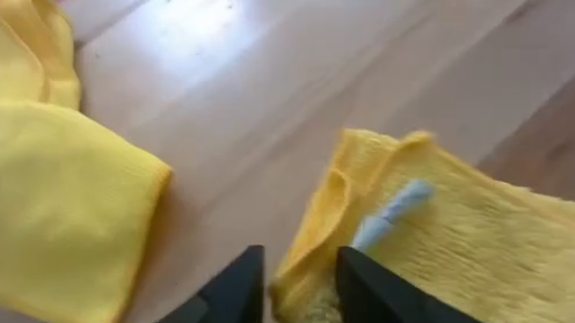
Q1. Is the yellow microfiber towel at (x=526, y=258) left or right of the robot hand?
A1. Right.

